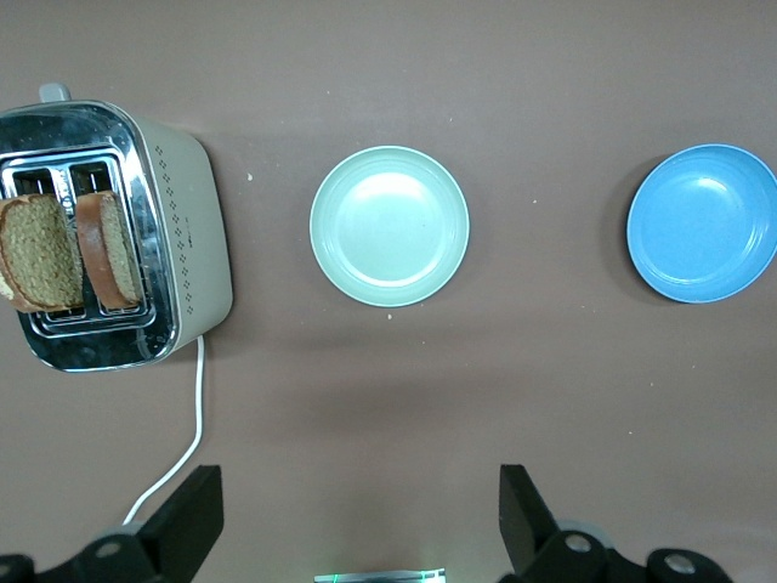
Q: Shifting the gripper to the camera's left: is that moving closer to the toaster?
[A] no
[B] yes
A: B
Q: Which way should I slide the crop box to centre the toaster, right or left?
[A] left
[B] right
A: A
